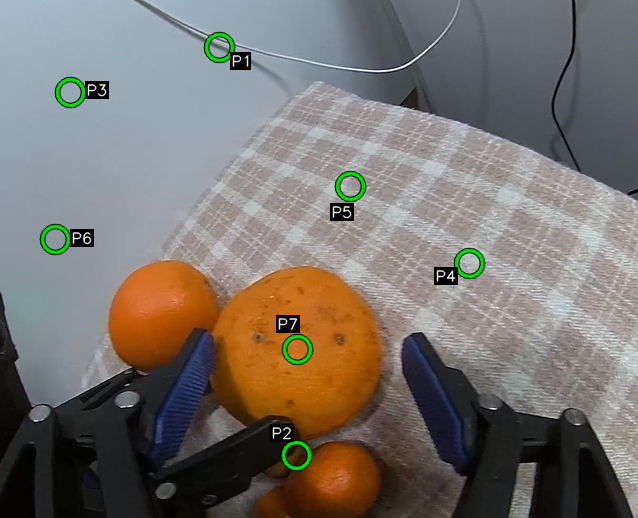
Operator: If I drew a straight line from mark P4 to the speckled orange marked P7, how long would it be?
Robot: Straight line: 90 millimeters.
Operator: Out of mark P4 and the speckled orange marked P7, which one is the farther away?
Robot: The more distant is mark P4.
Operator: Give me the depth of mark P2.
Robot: It's 122 millimeters away.
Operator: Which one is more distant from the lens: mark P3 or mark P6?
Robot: Mark P6 is the more distant one.
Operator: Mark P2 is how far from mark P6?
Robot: About 238 millimeters apart.
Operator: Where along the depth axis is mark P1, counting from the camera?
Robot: Roughly 218 millimeters from the viewpoint.
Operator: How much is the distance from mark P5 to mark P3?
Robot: Around 214 millimeters, point to point.
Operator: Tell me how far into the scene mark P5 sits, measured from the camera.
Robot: It's about 196 millimeters away.
